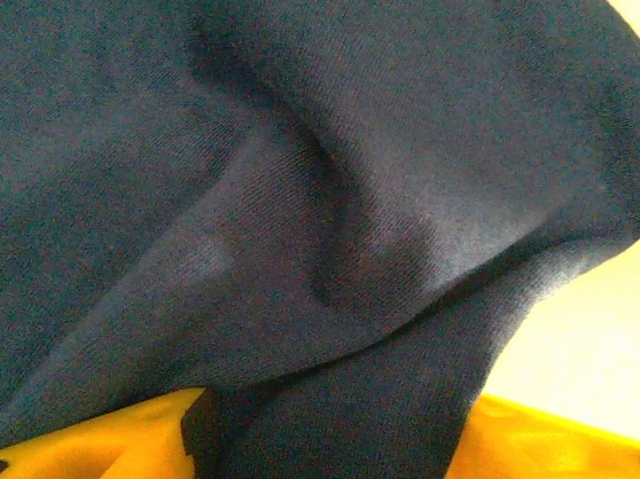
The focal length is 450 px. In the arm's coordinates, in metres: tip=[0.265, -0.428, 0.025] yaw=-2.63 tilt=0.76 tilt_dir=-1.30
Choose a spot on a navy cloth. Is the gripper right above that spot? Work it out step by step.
Navy cloth: at (297, 193)
Going straight down, the gripper lands at: (324, 412)
Error right in the image ≈ -0.007 m
Error up in the image ≈ 0.047 m
Image right, in the arm's axes = (cos(yaw), sin(yaw)) = (cos(-2.63), sin(-2.63)) = (-0.872, -0.490)
Image up, in the arm's axes = (-sin(yaw), cos(yaw)) = (0.490, -0.872)
Move = error right · image right + error up · image up = -0.007 · (-0.872, -0.490) + 0.047 · (0.490, -0.872) = (0.029, -0.038) m
Target = tip + move = (0.265, -0.428) + (0.029, -0.038) = (0.294, -0.466) m
Length of the move = √(0.029² + (-0.038)²) = 0.048 m
Lined up (within 0.02 m)? 0.048 ≥ 0.02, so no
